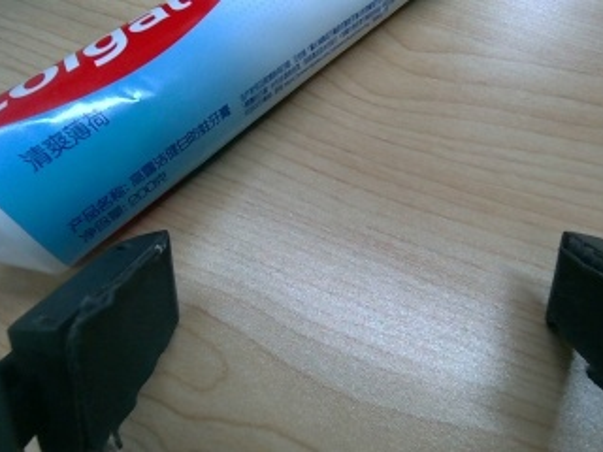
The distance from the camera to the tabletop at (453,161) is 0.118 metres.
The toothpaste tube at (144,104) has a depth from the camera of 0.094 metres.
The distance from the camera to pixel (51,164) is 0.085 metres.
Pixel (108,209) lies at roughly 0.094 metres from the camera.
